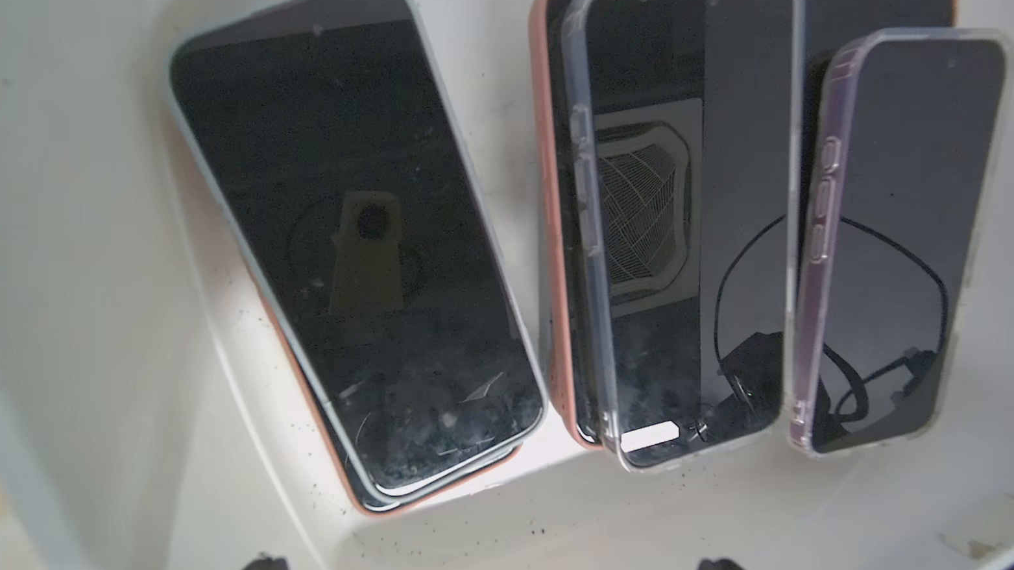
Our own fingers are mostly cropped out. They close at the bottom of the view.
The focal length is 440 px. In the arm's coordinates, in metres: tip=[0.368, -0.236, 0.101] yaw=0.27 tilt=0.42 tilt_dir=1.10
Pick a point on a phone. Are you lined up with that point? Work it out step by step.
Phone: pixel (314, 117)
Spot straight below the gripper: (427, 446)
Gap right in the image ≈ -0.031 m
Gap up in the image ≈ 0.098 m
Image right, in the arm's axes = (cos(yaw), sin(yaw)) = (cos(0.27), sin(0.27)) = (0.964, 0.267)
Image up, in the arm's axes = (-sin(yaw), cos(yaw)) = (-0.267, 0.964)
Move = gap right * image right + gap up * image up = -0.031 * (0.964, 0.267) + 0.098 * (-0.267, 0.964) = (-0.056, 0.086) m
New position = tip + move = (0.368, -0.236) + (-0.056, 0.086) = (0.312, -0.150) m
Length of the move = sqrt((-0.056)^2 + 0.086^2) = 0.103 m
Lined up (within 0.02 m)? 0.103 >= 0.02, so no
